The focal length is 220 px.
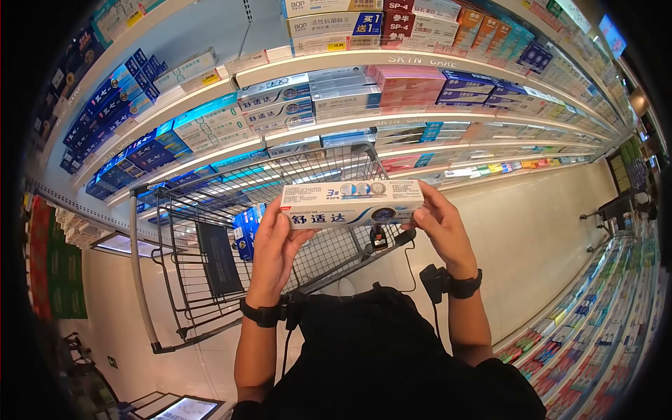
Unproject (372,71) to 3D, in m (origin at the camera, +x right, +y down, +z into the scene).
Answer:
(0.075, -0.421, 0.515)

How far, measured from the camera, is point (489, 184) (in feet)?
4.308

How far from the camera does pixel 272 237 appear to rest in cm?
26.9

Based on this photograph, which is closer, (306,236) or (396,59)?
(306,236)

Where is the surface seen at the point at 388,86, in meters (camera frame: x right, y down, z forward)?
(0.114, -0.357, 0.498)

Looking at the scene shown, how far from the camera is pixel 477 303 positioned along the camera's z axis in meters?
0.286

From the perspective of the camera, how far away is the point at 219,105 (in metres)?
0.422

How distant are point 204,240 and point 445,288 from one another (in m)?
0.720

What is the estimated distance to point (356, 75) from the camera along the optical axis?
1.795ft

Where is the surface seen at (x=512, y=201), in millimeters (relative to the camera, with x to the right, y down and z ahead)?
(1308, -127, 1321)

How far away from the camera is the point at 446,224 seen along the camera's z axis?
0.280 meters

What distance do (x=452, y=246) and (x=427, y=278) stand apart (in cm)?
7.2

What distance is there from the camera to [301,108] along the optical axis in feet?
1.717

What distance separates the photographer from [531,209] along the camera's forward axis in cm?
133.8

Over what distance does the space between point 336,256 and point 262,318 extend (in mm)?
605

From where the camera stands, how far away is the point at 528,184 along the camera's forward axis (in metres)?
1.360

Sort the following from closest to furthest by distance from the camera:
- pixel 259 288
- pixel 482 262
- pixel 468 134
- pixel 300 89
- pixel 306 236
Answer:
pixel 259 288
pixel 306 236
pixel 300 89
pixel 468 134
pixel 482 262

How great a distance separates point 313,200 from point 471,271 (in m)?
0.252

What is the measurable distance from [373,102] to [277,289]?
54.1cm

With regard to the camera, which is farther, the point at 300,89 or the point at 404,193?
the point at 300,89

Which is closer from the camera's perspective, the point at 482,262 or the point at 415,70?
the point at 415,70

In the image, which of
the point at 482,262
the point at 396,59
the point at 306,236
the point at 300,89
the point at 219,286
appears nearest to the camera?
the point at 306,236

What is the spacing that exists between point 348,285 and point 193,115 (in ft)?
3.683
